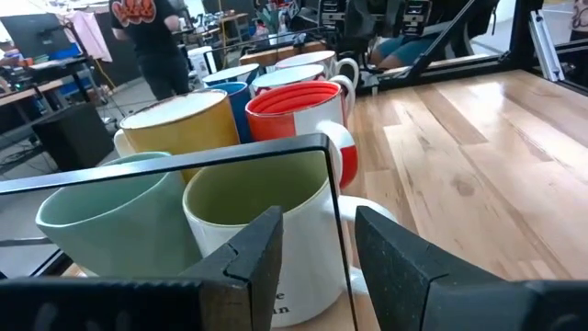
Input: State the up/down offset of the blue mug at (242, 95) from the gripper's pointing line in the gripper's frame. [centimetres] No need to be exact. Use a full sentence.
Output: On the wrist cam picture, the blue mug at (242, 95) is away from where the fingers aim, vertically, by 2 centimeters up.
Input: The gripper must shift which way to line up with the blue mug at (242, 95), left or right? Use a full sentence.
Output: The lateral correction needed for the blue mug at (242, 95) is to the left.
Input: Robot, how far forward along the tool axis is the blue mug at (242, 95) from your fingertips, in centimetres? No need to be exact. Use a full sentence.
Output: The along-axis distance from the fingertips to the blue mug at (242, 95) works out to 24 centimeters.
